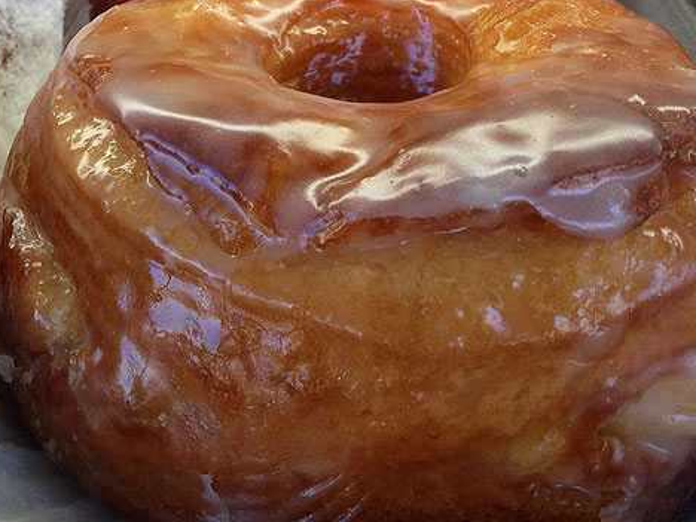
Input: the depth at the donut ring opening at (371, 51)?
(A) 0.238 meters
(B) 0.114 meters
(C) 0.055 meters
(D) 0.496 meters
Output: A
